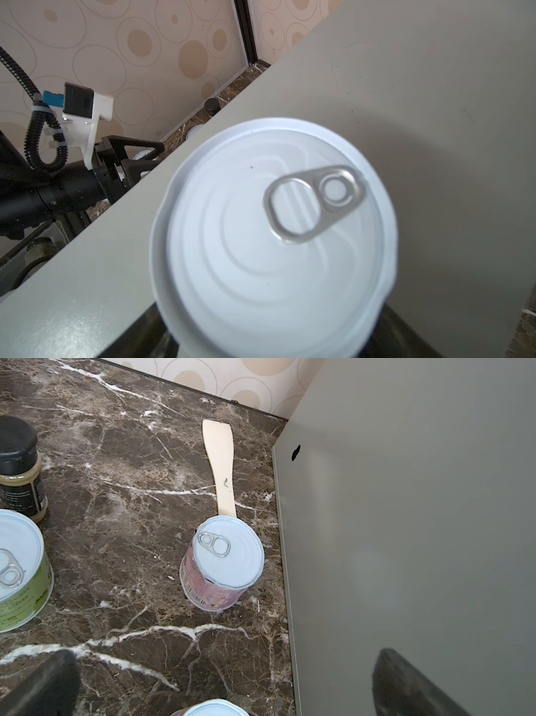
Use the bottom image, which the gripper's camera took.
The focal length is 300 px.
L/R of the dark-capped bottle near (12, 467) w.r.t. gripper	Left
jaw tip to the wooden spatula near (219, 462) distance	36.0 centimeters
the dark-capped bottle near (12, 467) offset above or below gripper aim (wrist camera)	Up by 0.2 centimeters
